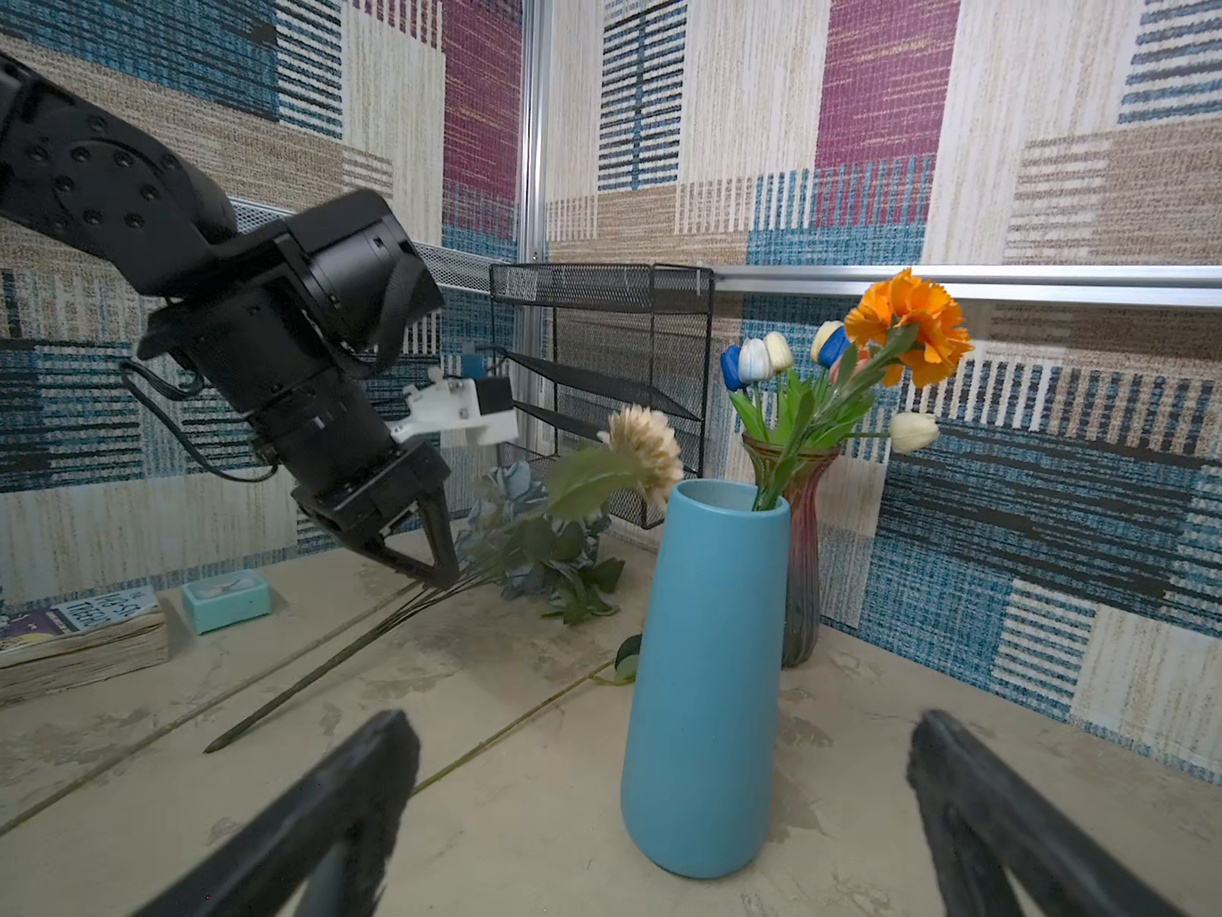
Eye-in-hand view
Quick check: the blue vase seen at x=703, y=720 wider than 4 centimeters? yes
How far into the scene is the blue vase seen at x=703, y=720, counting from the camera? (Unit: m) 0.293
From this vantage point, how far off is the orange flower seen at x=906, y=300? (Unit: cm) 32.0
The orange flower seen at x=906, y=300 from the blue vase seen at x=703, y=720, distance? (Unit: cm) 26.6
